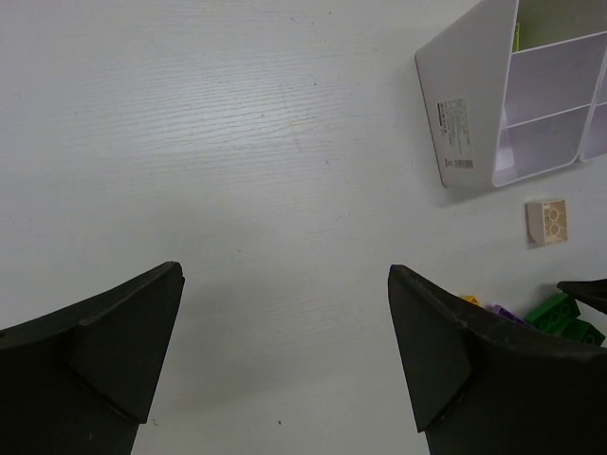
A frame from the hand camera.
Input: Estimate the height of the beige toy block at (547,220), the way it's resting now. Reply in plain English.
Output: It's 2.3 cm tall.
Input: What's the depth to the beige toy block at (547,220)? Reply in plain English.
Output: Around 39.8 cm.
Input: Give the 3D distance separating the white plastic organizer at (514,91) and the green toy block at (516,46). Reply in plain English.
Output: 4.2 cm or so.
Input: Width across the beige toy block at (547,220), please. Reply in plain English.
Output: roughly 3.9 cm
